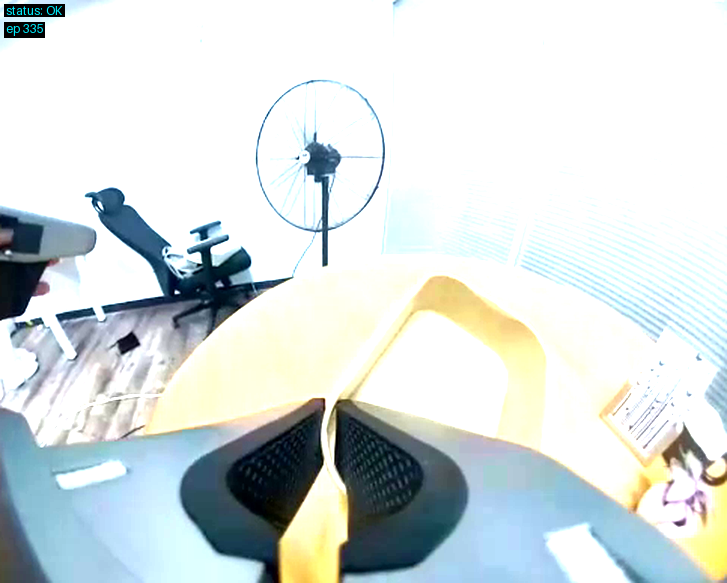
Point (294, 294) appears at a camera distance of 15.9 inches.
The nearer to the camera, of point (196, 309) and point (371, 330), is point (371, 330).
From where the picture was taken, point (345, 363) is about 10.4 inches away.
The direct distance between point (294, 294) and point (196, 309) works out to 53.2 inches.
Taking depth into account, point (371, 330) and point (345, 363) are 3.0 inches apart.
